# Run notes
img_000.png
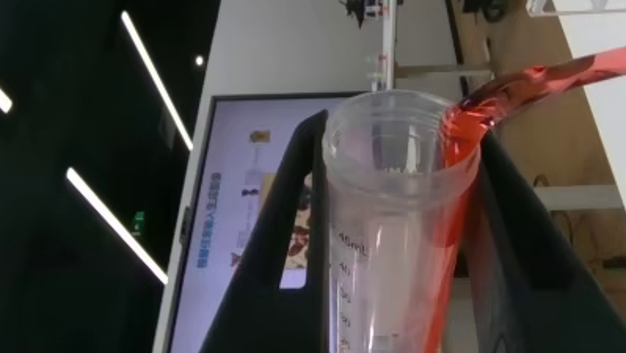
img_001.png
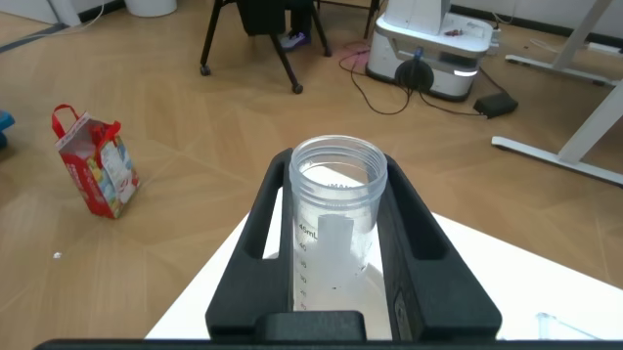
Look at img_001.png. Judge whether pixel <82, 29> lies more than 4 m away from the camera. no
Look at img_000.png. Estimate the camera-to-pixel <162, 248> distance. 5.82 m
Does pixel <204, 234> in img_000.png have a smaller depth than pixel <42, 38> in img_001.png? no
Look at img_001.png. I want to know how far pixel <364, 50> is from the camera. 2.04 m
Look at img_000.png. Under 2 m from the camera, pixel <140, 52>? no
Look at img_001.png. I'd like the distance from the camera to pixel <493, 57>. 2.07 m
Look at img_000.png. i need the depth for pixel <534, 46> 2.43 m
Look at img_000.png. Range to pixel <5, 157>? 3.77 m
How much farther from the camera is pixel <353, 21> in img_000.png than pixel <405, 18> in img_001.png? 2.67 m
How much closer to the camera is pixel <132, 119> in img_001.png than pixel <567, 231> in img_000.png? 0.69 m
